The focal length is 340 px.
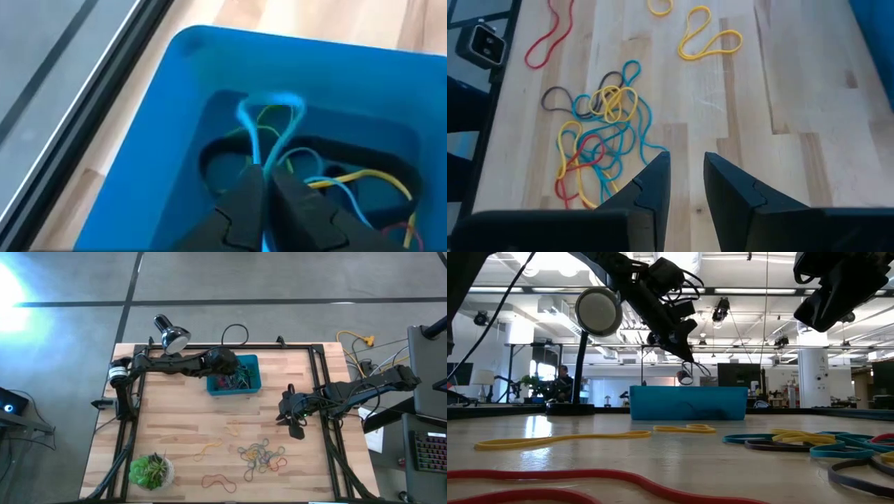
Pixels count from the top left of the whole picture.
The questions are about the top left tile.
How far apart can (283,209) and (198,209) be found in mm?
171

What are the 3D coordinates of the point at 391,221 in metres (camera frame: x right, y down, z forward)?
(0.101, 0.057, 0.199)

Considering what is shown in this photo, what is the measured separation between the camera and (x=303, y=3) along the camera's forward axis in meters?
0.307

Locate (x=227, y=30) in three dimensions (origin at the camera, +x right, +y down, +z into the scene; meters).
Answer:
(0.003, -0.064, 0.229)

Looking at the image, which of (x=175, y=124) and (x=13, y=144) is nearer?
(x=175, y=124)

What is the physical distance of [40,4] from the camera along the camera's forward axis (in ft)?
5.973

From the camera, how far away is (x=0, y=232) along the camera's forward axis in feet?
0.860

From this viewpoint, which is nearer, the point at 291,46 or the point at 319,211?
the point at 319,211

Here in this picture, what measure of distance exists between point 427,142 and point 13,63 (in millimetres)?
1885

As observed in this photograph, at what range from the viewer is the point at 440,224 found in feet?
0.585

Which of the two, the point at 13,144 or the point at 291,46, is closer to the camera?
the point at 291,46

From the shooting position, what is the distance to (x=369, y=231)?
0.208 ft

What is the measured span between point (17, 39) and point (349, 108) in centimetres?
193.0

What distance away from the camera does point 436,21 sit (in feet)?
0.880

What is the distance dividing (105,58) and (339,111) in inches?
8.30

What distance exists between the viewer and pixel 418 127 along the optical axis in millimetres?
228

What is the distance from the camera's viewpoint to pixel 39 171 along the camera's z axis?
27.8 cm
